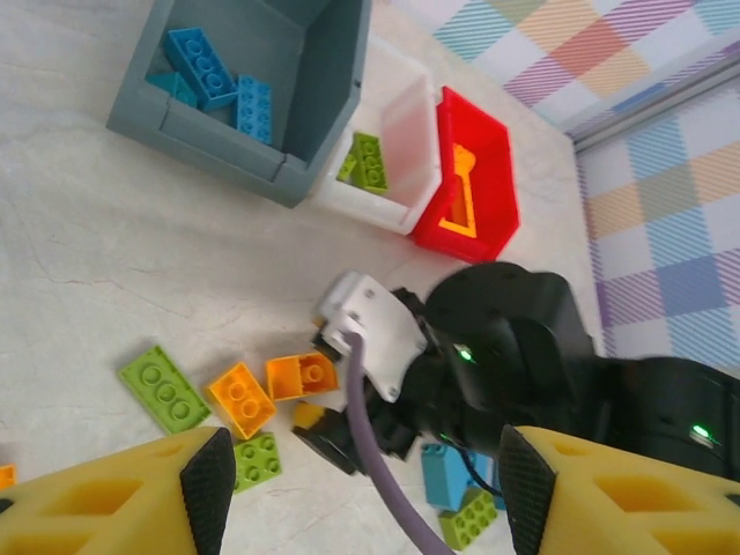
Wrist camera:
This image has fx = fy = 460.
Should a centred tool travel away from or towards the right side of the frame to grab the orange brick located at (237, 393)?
Away from
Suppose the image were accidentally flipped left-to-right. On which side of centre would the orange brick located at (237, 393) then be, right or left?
Right
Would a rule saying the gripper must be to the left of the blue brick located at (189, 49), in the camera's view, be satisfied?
No
